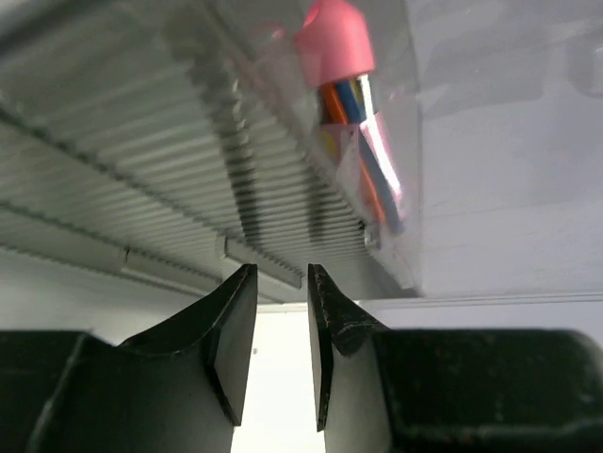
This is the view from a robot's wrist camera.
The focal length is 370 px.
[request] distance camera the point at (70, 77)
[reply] The camera is 71 mm from the point at (70, 77).
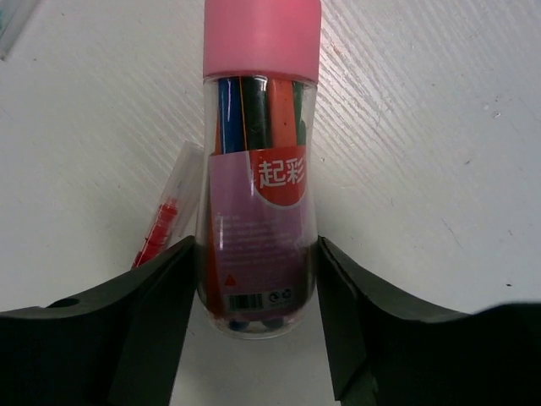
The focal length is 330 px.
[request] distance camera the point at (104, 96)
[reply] The camera is 147 mm from the point at (104, 96).
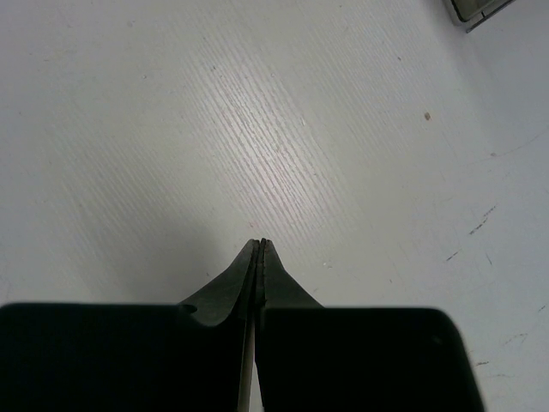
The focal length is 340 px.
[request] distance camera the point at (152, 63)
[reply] The camera is 259 mm from the point at (152, 63).
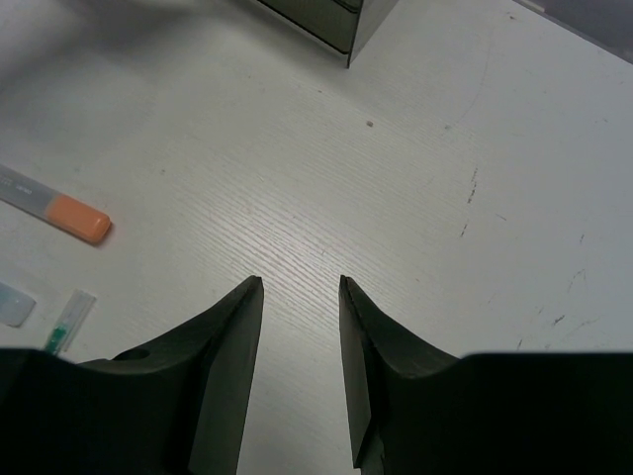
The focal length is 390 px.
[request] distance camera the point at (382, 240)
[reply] The camera is 326 mm from the point at (382, 240).
